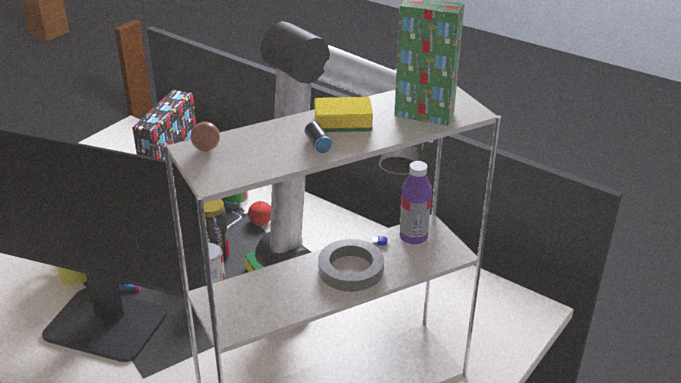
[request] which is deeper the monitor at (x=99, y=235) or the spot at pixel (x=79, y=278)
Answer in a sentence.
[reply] My answer is the spot at pixel (x=79, y=278).
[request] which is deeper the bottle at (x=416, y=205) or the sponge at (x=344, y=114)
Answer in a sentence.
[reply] My answer is the bottle.
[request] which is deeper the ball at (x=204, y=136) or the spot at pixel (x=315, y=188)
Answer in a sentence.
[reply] My answer is the spot at pixel (x=315, y=188).
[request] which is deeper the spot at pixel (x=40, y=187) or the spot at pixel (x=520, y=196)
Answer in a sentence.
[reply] My answer is the spot at pixel (x=520, y=196).
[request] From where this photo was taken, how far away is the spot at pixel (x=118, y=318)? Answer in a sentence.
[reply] The camera is 1.73 m from the spot at pixel (x=118, y=318).
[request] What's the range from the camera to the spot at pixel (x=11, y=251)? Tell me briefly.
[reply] Maybe 1.70 m.
